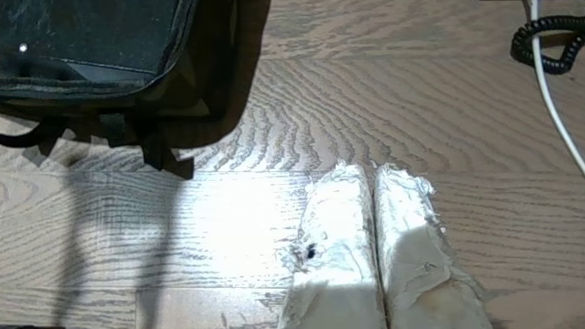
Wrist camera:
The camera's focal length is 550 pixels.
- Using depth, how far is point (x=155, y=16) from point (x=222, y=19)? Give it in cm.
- 8.8cm.
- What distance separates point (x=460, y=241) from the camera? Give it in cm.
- 60.1cm.
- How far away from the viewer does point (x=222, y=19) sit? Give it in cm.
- 58.3cm.
